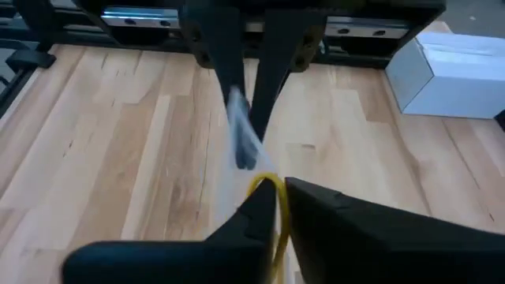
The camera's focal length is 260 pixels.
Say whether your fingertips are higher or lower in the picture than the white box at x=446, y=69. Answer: lower
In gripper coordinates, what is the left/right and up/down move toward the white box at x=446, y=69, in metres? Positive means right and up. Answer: [+0.250, +0.029]
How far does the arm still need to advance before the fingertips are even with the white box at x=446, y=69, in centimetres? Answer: 26.2
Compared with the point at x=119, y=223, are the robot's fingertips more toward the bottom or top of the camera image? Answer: top
